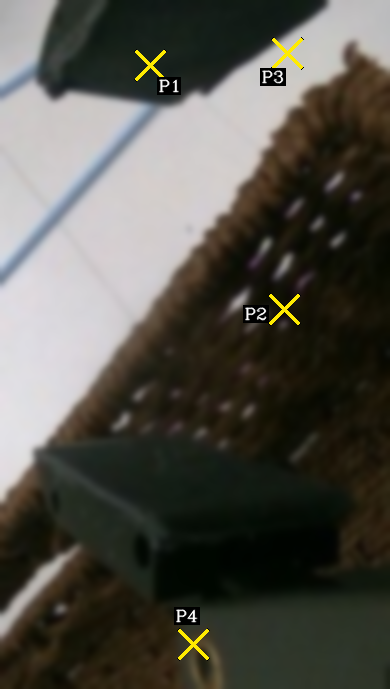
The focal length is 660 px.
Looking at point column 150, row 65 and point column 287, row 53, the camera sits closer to point column 150, row 65.
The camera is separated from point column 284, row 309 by 16 centimetres.
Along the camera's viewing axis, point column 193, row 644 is 8 centimetres out.
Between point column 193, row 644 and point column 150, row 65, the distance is 8 centimetres.
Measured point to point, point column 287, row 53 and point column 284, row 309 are 14 centimetres apart.
